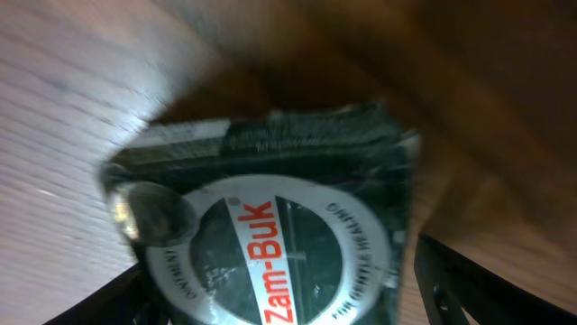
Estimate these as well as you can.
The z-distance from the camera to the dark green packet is 6.0 centimeters.
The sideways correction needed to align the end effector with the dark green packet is 0.5 centimeters to the left.
